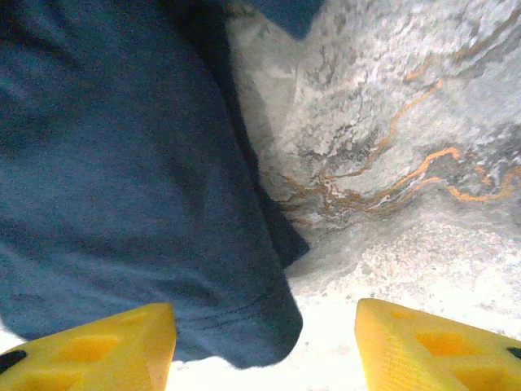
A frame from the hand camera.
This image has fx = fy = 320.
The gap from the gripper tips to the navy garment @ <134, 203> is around 2 inches.
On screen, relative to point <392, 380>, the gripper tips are higher.
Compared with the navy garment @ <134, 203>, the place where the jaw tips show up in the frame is lower.
